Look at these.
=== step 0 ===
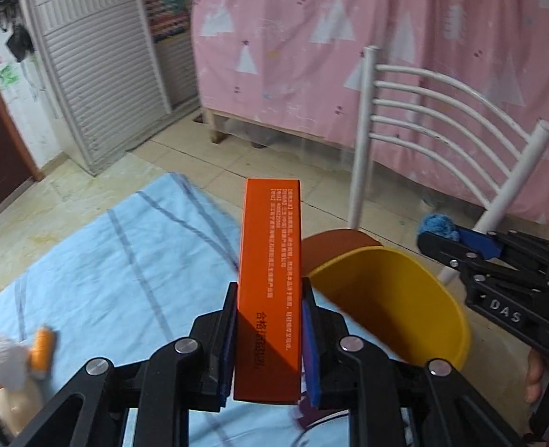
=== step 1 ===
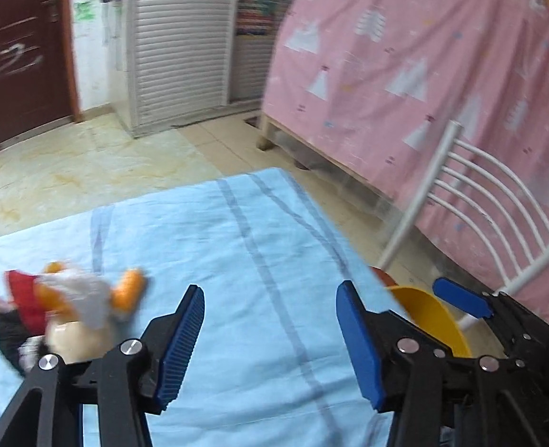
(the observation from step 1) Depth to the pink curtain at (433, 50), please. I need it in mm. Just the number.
964
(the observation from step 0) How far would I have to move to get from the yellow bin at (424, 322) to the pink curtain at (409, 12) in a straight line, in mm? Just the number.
1047
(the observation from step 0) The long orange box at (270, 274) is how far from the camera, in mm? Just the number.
108
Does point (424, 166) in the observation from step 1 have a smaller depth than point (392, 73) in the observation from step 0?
No.
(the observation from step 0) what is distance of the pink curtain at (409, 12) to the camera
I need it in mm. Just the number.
790
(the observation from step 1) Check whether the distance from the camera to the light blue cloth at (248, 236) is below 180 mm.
No.
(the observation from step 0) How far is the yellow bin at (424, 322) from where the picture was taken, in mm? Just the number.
402
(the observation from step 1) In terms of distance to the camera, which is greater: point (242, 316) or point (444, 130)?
point (444, 130)
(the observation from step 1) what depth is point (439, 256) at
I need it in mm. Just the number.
1280
